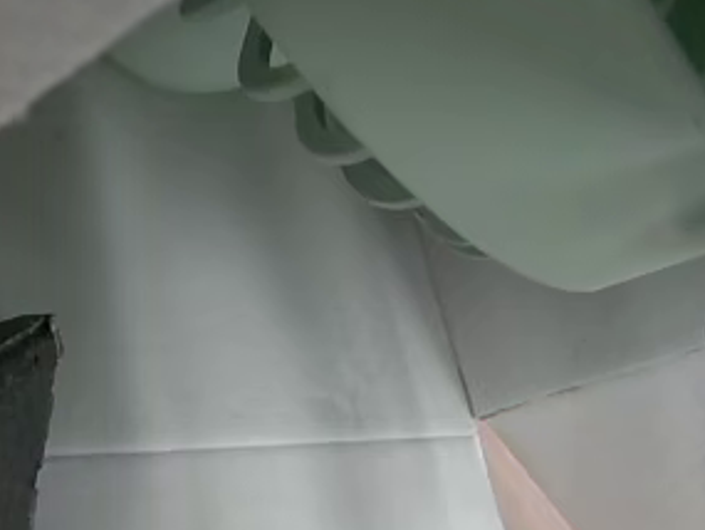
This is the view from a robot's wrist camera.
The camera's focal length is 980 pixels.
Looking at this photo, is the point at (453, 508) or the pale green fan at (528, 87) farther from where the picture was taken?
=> Farther: the point at (453, 508)
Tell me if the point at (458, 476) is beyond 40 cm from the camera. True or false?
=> false
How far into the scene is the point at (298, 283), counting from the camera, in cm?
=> The point at (298, 283) sits about 14.9 cm away.
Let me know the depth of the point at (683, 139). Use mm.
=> Its depth is about 69 mm.
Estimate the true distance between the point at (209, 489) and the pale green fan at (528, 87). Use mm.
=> My estimate is 71 mm.
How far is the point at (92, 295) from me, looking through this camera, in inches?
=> I'd estimate 4.4 in.
